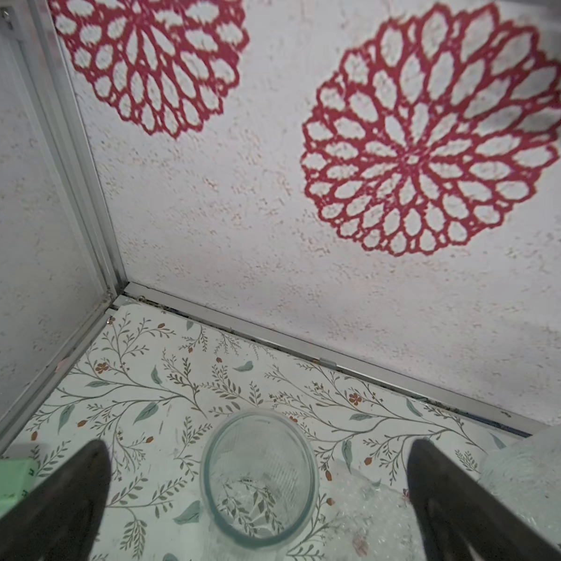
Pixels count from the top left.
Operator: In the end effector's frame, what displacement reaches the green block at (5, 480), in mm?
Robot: left: 250; down: 214; forward: 126
